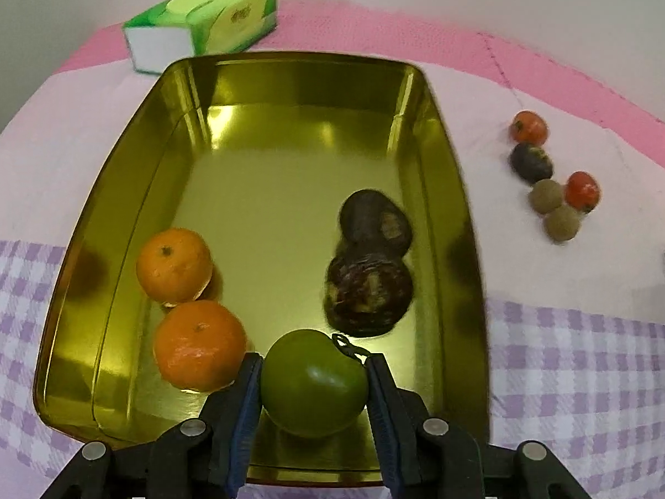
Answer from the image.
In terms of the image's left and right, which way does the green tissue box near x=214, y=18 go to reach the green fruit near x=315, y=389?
Right.
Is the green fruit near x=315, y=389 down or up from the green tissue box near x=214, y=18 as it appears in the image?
Down.
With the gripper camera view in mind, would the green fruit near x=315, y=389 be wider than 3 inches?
No.
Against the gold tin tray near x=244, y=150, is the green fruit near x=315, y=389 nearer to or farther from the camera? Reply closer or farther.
Closer.
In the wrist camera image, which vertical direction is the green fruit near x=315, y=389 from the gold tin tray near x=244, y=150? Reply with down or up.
Down.
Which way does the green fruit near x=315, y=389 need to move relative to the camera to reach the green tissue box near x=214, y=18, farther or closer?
Farther.
